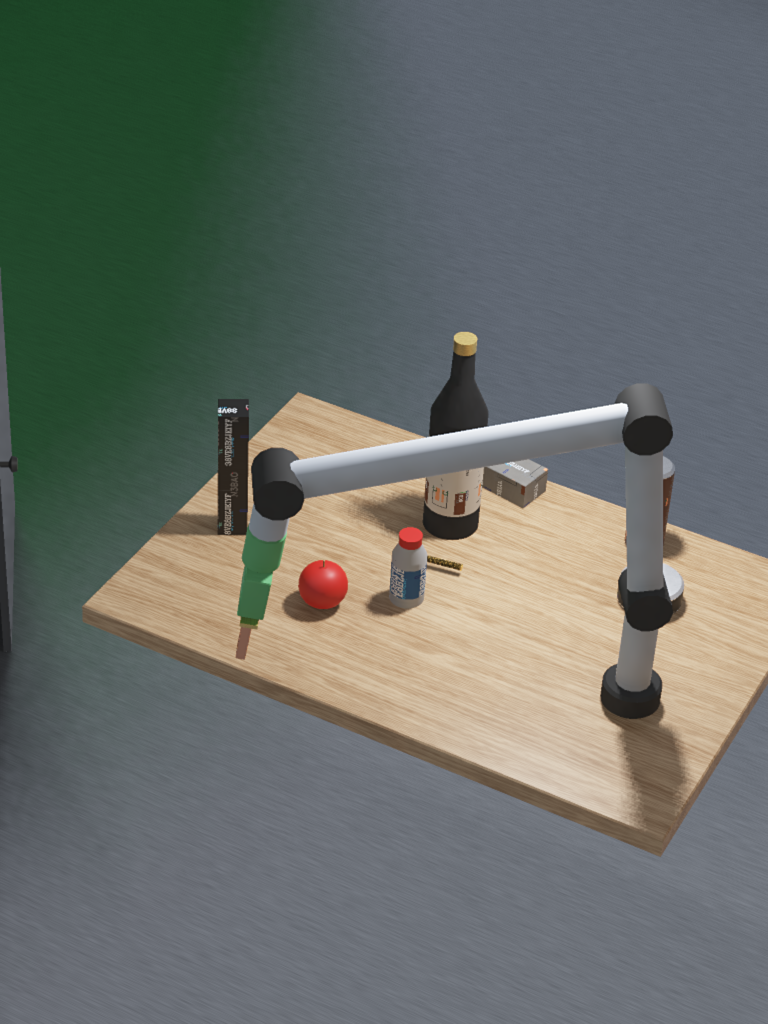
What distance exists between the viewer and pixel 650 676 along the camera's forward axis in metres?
2.944

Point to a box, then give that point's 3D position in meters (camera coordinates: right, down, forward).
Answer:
(516,481), at (0.180, -0.042, 3.259)

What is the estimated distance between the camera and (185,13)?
20.223ft

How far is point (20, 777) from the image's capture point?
3.973 m

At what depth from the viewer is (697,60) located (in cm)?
609.1

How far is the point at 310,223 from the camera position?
5.386 meters

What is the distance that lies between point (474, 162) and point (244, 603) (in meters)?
3.032

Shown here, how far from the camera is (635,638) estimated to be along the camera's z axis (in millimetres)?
2892

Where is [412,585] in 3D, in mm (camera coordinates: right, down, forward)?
(37, 94, 3077)

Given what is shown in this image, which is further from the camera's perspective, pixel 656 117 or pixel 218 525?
pixel 656 117

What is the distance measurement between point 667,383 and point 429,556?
1900 millimetres

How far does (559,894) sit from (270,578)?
4.139ft

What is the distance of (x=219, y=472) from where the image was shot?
3.135m

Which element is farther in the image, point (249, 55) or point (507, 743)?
point (249, 55)

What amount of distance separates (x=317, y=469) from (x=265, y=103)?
3.282 metres

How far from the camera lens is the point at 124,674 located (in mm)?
4183

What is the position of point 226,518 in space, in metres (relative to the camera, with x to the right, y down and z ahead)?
(-0.209, 0.009, 3.183)
